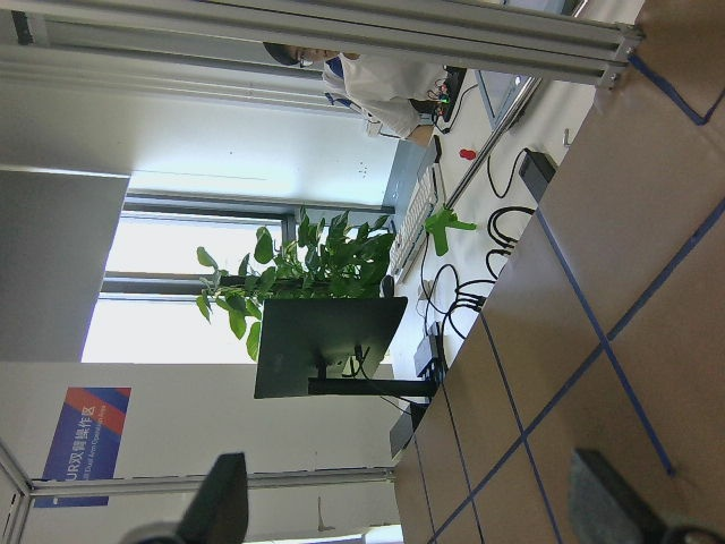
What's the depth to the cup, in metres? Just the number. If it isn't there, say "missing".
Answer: missing
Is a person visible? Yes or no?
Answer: Yes.
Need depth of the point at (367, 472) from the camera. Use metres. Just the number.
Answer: 1.43
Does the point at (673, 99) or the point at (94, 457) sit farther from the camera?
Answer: point at (94, 457)
